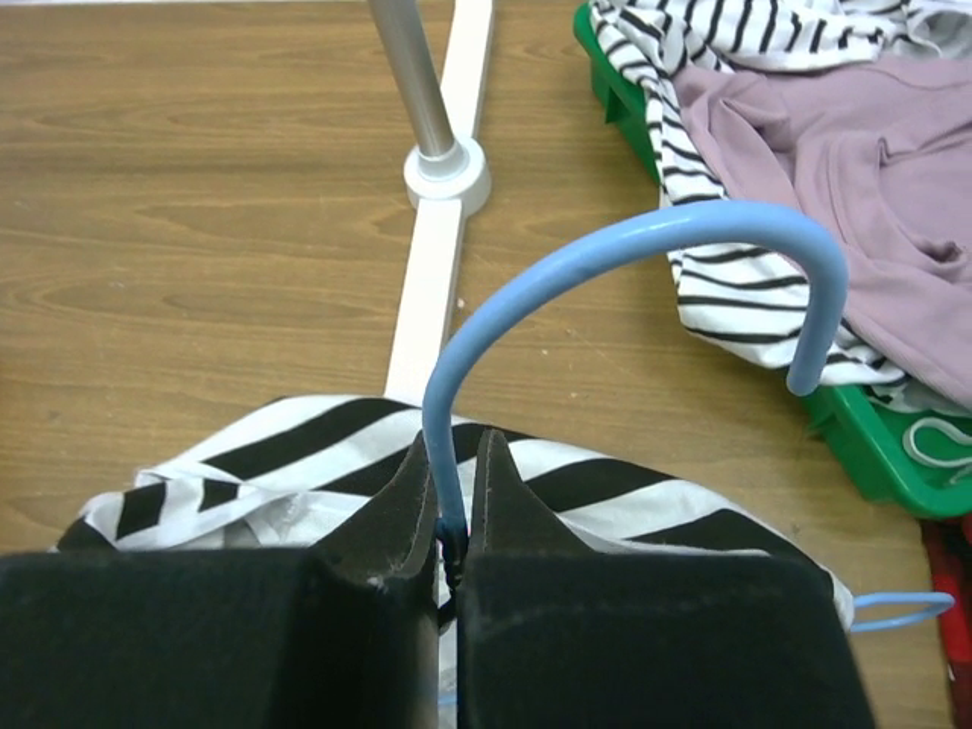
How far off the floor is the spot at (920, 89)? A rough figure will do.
About 50 millimeters.
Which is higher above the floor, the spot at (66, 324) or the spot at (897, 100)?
The spot at (897, 100).
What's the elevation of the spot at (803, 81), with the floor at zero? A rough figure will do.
About 37 millimeters.
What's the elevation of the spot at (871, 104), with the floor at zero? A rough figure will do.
About 48 millimeters.
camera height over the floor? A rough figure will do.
About 341 millimeters.
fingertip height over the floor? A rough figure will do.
About 198 millimeters.
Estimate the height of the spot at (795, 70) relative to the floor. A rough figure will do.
About 36 millimeters.
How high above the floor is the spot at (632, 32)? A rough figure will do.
About 79 millimeters.
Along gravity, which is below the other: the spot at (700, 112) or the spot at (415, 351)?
The spot at (415, 351).
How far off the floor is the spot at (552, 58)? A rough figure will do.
About 0 millimeters.
